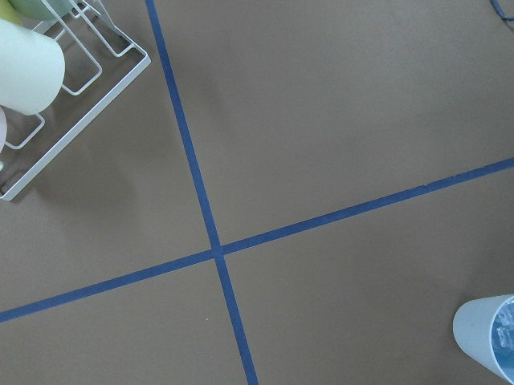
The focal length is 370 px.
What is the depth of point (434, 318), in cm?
37.5
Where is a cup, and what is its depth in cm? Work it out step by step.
Pixel: (30, 56)
Edge pixels: (32, 30), (32, 114)
Span in the image = 114 - 30 = 84 px
Real span: about 7.2 cm
Distance = focal length * real span / span in the image = 370 * 7.2 / 84 = 31.7 cm
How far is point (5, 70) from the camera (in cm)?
29.8
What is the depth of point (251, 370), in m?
0.370
